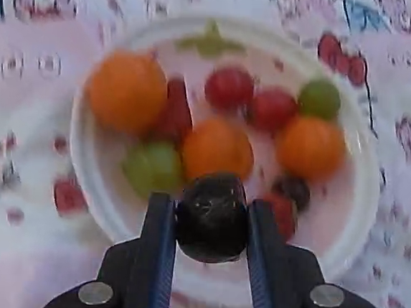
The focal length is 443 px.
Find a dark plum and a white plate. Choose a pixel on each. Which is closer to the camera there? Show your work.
Dark plum: at (211, 216), depth: about 11.9 cm
White plate: at (92, 169), depth: about 22.7 cm
Depths: 11.9 < 22.7
Closer to the camera: dark plum
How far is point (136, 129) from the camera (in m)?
0.236
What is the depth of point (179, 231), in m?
0.123
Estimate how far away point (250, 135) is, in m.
0.296
